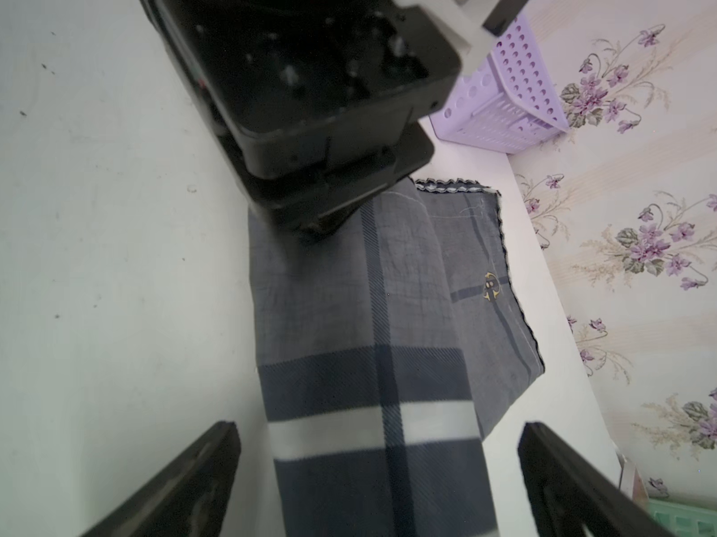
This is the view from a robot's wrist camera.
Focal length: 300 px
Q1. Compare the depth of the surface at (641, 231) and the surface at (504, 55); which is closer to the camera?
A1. the surface at (641, 231)

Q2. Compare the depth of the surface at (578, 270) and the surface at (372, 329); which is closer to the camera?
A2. the surface at (372, 329)

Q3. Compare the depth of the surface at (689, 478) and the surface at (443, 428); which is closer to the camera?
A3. the surface at (443, 428)

